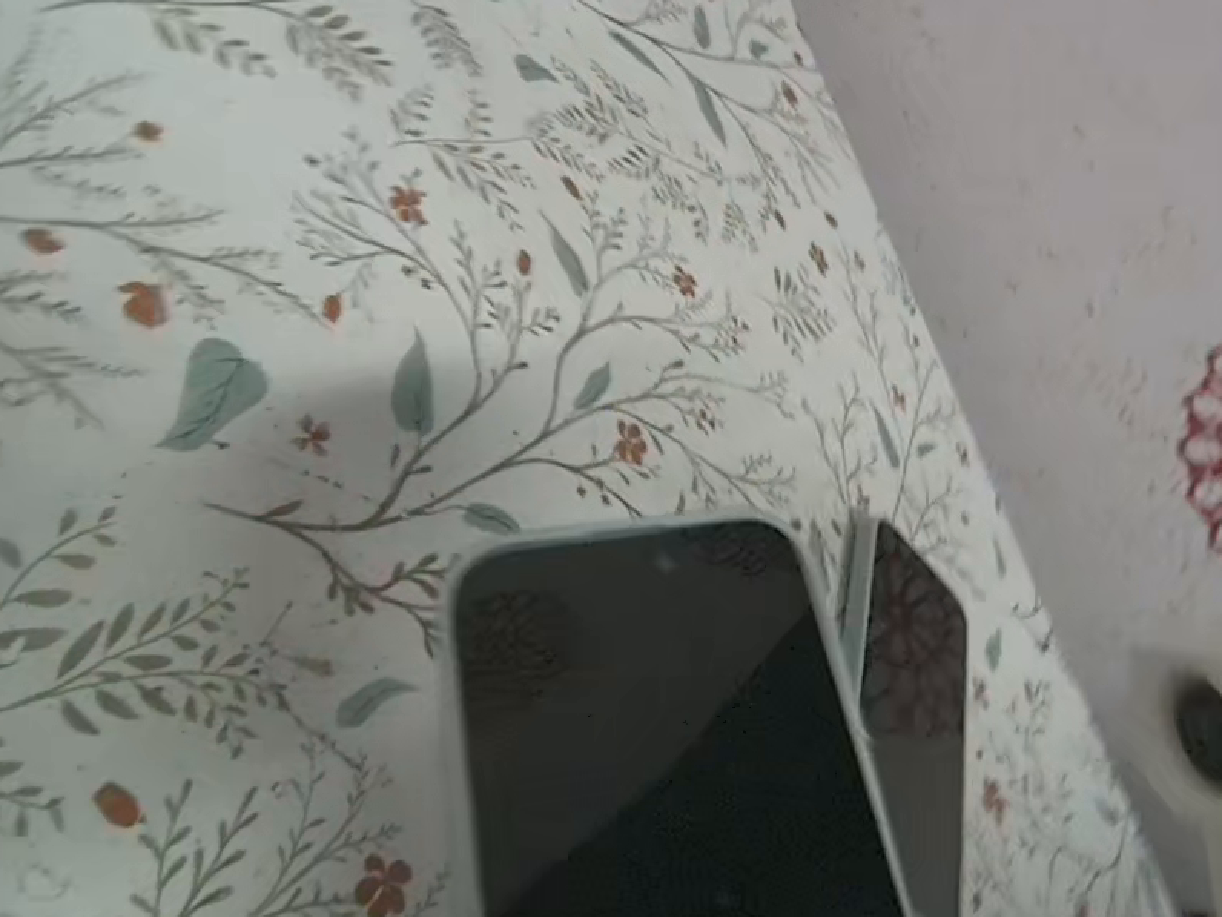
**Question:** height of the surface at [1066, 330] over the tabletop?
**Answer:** 1.8 inches

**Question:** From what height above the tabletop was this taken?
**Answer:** 8.6 inches

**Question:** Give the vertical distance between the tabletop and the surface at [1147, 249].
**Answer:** 4.1 inches

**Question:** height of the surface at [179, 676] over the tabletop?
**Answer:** 0.0 inches

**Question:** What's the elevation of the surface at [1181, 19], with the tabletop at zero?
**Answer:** 6.6 inches

